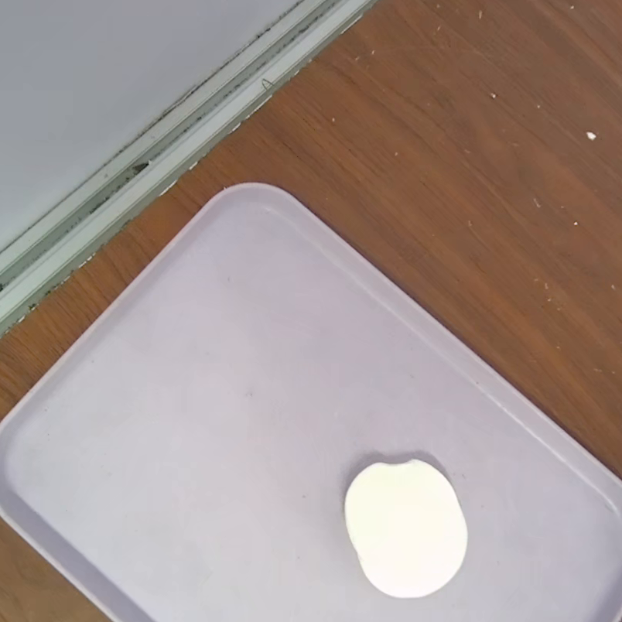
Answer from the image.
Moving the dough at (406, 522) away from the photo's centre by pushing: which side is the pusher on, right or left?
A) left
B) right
A
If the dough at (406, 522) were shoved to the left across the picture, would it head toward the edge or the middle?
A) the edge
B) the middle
B
